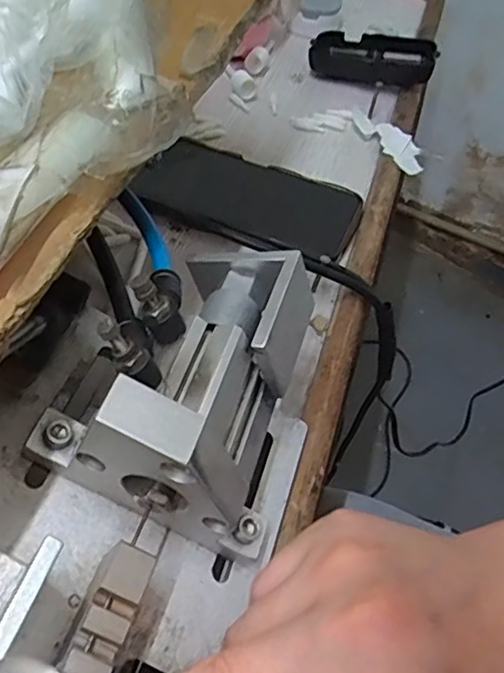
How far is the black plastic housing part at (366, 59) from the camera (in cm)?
56.6
